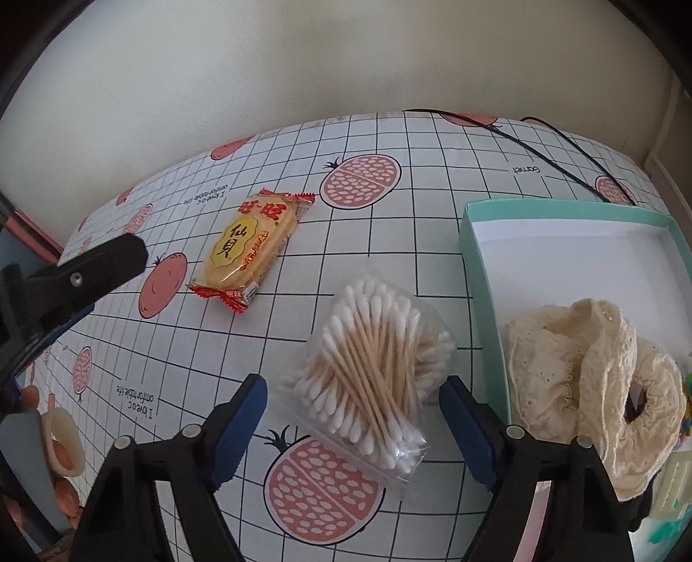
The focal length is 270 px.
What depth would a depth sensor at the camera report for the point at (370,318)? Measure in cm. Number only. 11.8
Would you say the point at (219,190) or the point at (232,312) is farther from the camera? point at (219,190)
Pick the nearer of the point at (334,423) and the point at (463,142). point at (334,423)
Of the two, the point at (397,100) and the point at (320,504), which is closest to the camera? point at (320,504)
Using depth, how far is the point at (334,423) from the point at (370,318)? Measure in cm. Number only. 4.9
